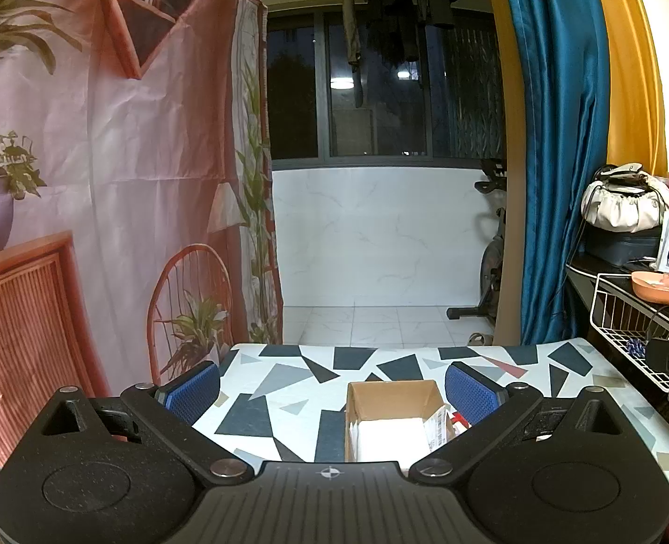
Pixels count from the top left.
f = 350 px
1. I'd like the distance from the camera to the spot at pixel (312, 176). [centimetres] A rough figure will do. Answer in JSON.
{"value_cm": 239}
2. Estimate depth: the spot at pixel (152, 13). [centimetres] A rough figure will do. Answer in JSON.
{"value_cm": 45}
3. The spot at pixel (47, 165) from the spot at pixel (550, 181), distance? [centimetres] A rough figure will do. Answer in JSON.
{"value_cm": 95}
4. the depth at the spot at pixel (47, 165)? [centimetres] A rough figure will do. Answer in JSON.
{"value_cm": 31}
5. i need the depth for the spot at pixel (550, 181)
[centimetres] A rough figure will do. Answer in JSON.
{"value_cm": 69}
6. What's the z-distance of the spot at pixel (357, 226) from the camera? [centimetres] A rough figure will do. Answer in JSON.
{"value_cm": 243}
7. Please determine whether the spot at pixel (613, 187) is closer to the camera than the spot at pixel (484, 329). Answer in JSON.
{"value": true}
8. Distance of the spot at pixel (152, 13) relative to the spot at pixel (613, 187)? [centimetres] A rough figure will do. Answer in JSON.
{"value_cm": 113}
